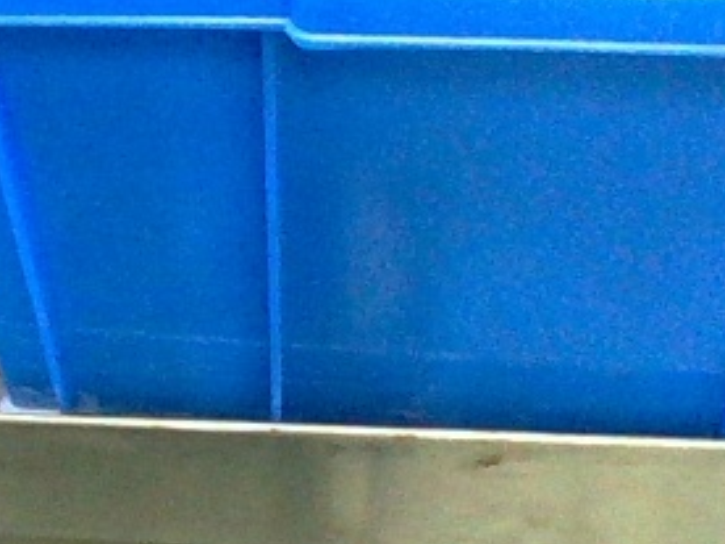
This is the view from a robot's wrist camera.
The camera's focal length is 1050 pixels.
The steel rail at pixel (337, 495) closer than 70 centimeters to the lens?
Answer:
yep
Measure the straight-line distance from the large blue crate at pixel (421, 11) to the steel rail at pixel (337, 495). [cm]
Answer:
14.7 centimeters
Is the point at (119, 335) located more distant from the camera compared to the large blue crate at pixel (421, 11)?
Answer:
yep
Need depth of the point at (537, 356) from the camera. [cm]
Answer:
29.9 centimeters
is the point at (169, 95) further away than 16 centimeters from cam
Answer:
yep
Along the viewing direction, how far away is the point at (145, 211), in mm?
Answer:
261 millimeters
